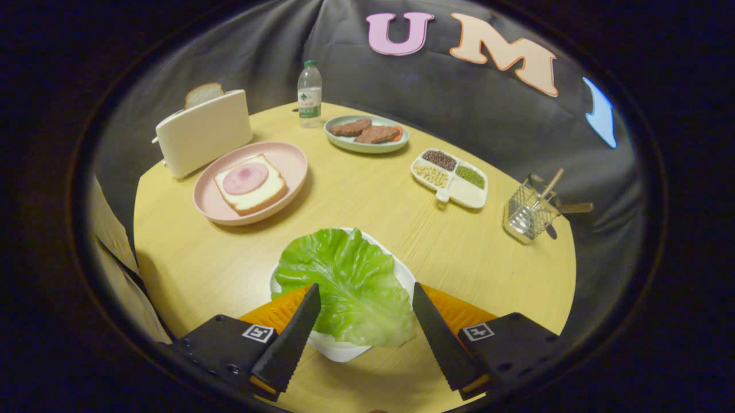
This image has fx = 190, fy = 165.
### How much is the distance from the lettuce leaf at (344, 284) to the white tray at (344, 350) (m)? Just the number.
0.089

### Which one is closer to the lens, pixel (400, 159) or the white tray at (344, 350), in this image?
white tray at (344, 350)

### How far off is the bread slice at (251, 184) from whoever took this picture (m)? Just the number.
0.248

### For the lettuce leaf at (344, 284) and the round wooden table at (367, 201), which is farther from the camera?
round wooden table

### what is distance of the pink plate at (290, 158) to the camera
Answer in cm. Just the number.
32.3

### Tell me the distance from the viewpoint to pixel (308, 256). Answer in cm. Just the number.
18.3

